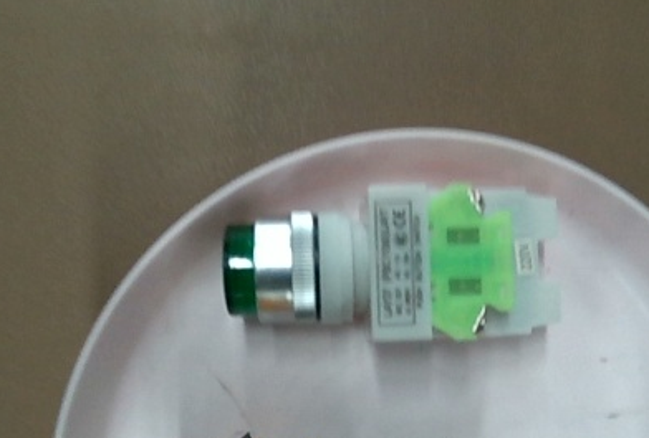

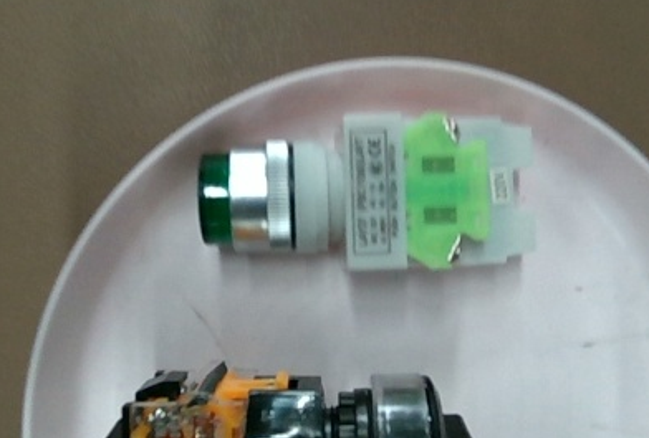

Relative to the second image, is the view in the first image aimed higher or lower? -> Higher.
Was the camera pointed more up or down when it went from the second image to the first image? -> Up.
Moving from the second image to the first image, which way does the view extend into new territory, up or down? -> Up.
